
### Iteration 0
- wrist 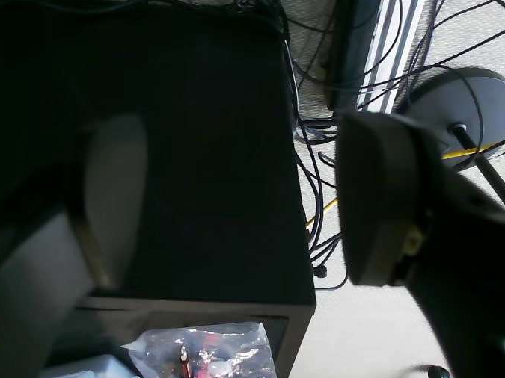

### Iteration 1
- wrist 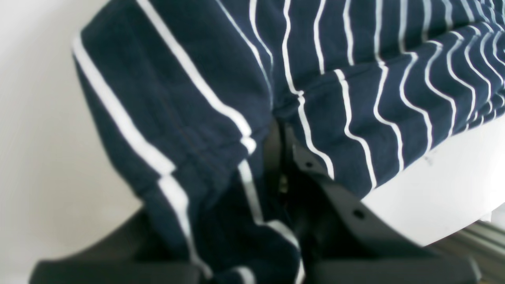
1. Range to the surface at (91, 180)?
I'd estimate 0.146 m.
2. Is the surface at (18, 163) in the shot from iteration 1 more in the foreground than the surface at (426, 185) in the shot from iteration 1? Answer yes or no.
yes
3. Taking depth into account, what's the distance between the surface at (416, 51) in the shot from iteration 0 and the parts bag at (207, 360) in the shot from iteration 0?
Roughly 0.529 m.
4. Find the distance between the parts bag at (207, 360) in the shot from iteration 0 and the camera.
0.284 m.
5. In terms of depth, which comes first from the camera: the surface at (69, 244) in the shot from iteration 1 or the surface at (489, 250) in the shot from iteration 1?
Going with the surface at (69, 244) in the shot from iteration 1.
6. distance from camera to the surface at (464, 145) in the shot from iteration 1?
Estimated at 0.224 m.
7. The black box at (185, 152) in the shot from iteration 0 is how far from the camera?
I'd estimate 0.333 m.
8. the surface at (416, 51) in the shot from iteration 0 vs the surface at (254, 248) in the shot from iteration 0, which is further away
The surface at (416, 51) in the shot from iteration 0 is the more distant one.
